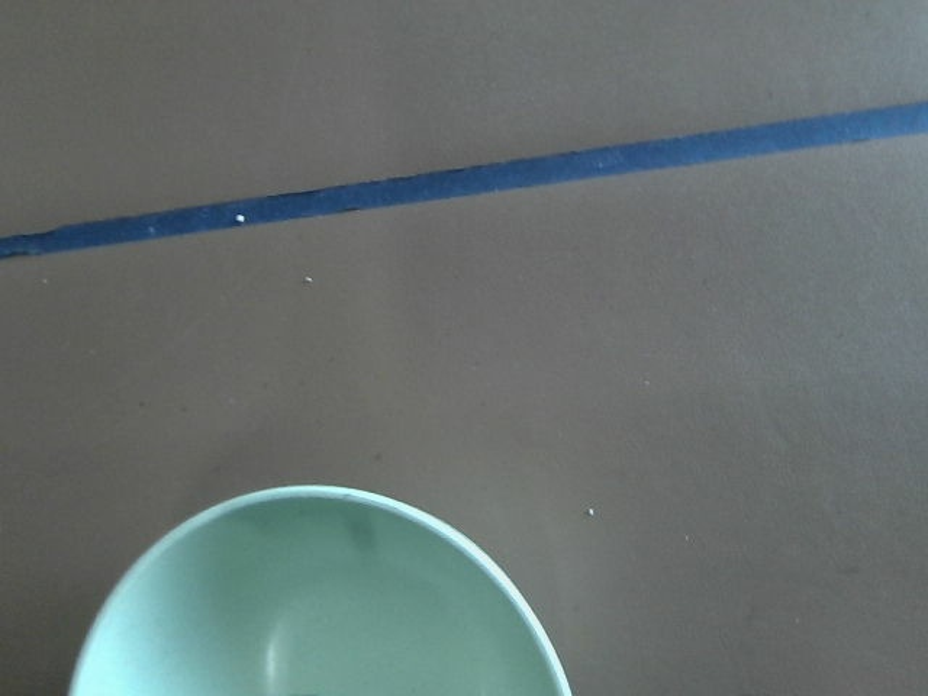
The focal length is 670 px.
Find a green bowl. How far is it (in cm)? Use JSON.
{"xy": [318, 602], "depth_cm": 21.8}
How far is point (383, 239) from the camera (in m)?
0.236
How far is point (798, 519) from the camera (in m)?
0.210
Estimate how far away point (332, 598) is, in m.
0.218
